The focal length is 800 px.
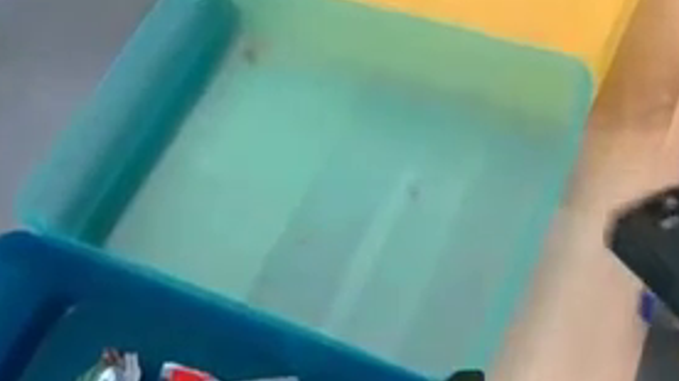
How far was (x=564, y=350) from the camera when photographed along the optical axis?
395mm

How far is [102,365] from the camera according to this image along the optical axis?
0.427m

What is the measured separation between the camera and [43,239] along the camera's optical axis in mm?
426

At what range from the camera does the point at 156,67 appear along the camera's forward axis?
1.643ft

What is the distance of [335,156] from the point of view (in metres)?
0.490

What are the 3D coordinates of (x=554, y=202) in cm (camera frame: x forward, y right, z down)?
(44.0, 12.2, 0.6)

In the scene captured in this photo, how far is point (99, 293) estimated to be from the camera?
0.457m

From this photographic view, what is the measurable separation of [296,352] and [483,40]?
0.189m

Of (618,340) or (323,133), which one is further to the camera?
(323,133)

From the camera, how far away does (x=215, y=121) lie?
1.710ft

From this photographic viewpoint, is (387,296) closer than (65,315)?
Yes

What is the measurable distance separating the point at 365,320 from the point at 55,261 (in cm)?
16.1

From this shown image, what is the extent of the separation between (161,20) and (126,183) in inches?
3.77

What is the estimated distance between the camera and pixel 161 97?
508 mm

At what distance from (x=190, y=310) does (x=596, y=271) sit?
21.1 centimetres

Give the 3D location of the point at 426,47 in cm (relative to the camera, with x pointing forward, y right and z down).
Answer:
(45.8, 5.1, -8.0)

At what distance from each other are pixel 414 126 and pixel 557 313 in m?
0.149

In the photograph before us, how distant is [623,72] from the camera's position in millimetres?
476

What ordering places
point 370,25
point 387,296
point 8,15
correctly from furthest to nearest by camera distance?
point 8,15
point 370,25
point 387,296

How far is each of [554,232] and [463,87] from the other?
102 mm

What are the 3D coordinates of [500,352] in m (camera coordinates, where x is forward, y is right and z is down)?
(0.404, 0.084, 0.084)

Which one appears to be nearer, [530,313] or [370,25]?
[530,313]

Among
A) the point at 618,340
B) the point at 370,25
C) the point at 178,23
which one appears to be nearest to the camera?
the point at 618,340
